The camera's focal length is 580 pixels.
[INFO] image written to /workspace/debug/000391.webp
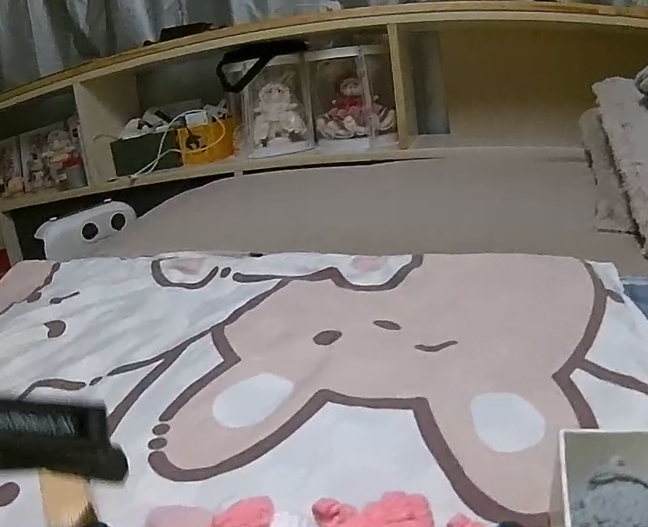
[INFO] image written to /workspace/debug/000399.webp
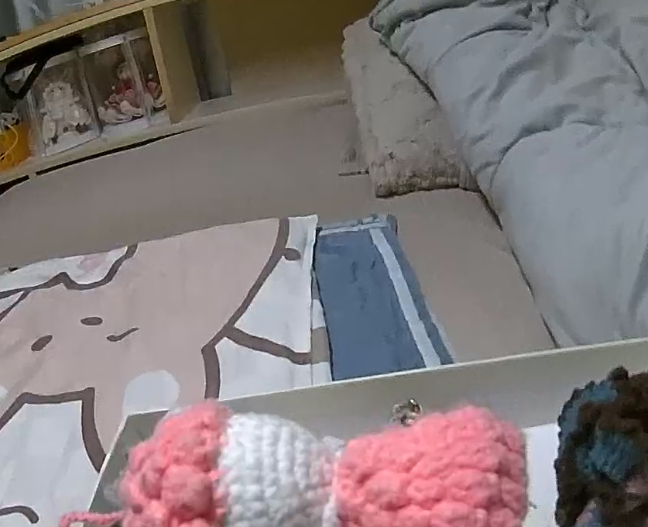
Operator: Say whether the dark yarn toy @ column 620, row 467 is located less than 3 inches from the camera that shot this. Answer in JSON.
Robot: {"value": false}
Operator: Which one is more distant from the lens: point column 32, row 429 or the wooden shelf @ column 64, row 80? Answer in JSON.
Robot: {"value": "wooden shelf @ column 64, row 80"}
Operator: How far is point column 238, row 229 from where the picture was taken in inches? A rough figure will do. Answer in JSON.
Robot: {"value_in": 24}
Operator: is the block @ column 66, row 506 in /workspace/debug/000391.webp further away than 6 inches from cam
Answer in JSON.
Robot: {"value": true}
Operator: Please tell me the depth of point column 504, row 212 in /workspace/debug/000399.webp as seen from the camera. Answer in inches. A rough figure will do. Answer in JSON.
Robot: {"value_in": 21}
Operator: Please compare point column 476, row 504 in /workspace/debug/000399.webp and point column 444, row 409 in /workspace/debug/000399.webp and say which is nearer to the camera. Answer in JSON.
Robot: {"value": "point column 476, row 504 in /workspace/debug/000399.webp"}
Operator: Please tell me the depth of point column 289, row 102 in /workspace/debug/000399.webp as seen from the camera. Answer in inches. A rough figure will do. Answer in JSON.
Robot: {"value_in": 45}
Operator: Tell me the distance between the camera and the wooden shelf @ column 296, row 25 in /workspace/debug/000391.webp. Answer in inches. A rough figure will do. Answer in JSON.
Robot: {"value_in": 41}
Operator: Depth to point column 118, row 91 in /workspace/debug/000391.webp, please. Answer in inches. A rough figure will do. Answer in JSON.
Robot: {"value_in": 52}
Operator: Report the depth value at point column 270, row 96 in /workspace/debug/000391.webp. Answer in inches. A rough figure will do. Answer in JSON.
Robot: {"value_in": 48}
